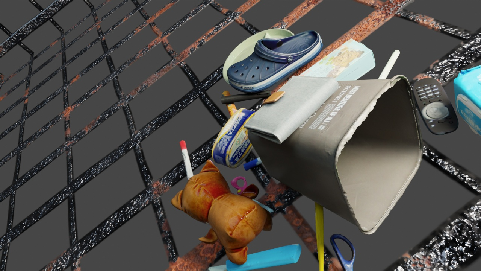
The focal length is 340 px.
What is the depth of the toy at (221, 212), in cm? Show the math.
Opposite edges: (187, 180), (257, 235)
True size ≈ 17.0 cm
Apparent size = sqrt((257 - 187)^2 + (235 - 180)^2) = 89 px
Depth = focal length * true size / apparent size = 340 * 17.0 / 89 = 64.9 cm
